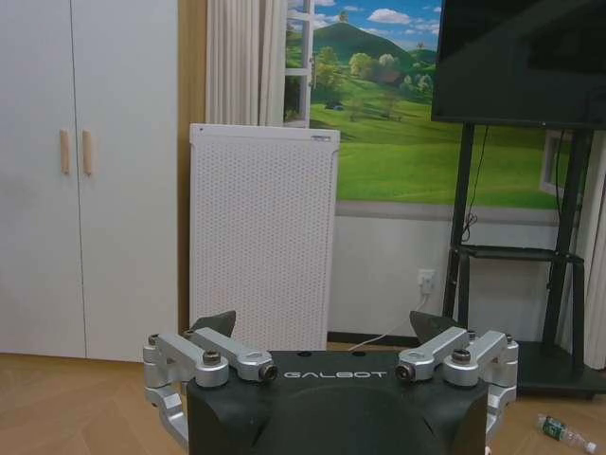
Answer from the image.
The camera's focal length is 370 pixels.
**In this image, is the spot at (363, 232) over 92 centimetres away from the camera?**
yes

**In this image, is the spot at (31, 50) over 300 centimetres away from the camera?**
no

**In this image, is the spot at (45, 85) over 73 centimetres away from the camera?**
yes

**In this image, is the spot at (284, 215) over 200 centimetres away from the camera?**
no

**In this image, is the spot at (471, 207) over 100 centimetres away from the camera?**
yes

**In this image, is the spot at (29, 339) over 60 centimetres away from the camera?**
yes

